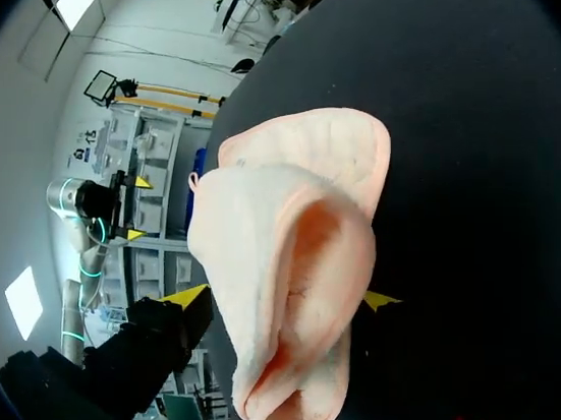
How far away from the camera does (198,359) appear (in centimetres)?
235.3

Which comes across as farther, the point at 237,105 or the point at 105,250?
the point at 105,250

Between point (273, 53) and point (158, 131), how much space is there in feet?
5.448

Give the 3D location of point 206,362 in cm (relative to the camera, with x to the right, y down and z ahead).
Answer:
(-109.6, 221.9, 241.3)

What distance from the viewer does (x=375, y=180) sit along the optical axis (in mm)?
95

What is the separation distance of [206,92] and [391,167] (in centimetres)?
245.8

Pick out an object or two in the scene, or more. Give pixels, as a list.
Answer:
- towel (287, 281)

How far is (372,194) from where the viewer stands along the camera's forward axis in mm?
95

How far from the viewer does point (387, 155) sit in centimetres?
9.1

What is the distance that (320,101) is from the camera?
0.504 feet

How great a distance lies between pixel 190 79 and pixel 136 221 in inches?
61.92

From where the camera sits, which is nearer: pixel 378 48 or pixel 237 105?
pixel 378 48

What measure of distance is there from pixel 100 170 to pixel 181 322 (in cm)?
206.4

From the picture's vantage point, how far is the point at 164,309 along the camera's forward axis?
6.8 centimetres

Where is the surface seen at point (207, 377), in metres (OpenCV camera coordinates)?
(-1.152, 2.598, 2.431)

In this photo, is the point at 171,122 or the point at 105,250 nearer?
the point at 105,250

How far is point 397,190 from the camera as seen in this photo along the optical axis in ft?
0.301

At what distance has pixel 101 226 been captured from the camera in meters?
0.436
